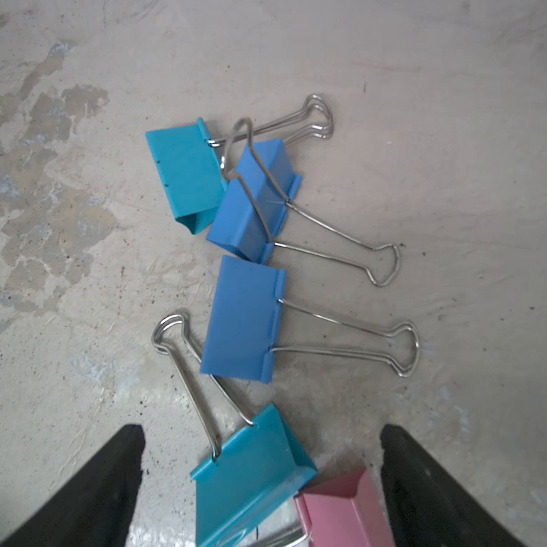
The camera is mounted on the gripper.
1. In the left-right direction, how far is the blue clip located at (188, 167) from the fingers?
left 1.5 in
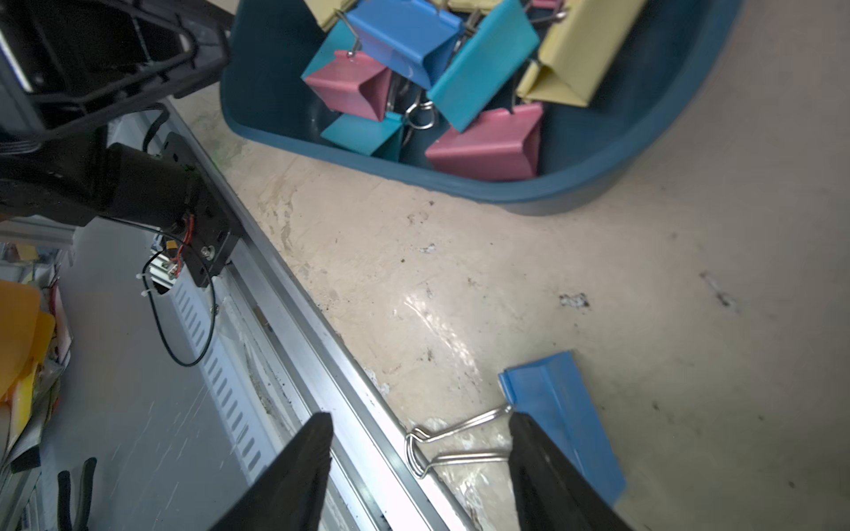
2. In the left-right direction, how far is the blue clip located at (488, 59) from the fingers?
right 1.2 in
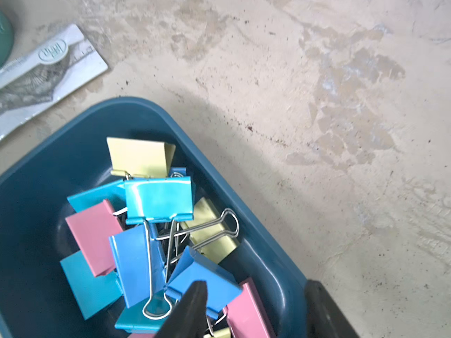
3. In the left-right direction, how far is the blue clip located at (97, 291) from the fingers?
left 5.2 in
